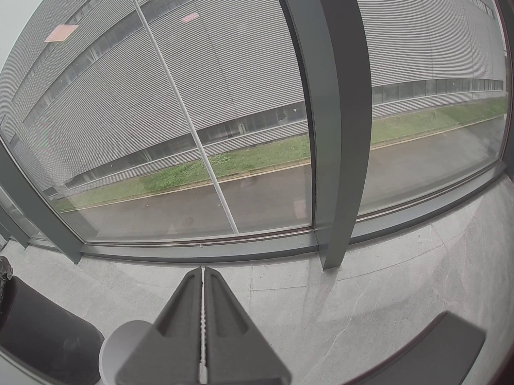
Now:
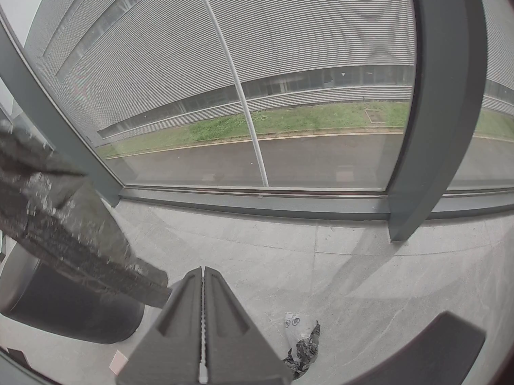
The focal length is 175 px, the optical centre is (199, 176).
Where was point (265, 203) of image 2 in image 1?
[205, 251]
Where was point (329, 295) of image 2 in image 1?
[268, 327]
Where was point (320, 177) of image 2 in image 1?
[249, 223]
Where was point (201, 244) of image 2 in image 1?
[154, 293]
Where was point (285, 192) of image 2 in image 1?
[221, 240]
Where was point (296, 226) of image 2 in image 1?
[233, 269]
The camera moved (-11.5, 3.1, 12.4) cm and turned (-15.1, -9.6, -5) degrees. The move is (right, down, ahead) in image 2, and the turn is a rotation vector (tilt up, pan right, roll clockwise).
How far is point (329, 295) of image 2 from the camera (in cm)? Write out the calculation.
Match in image 1: (268, 327)
Lens distortion: too large to triangulate
Depth by eye ~ 36.5 cm
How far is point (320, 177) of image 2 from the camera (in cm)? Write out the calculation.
Match in image 1: (249, 223)
Lens distortion: too large to triangulate
Depth by eye ~ 53.0 cm
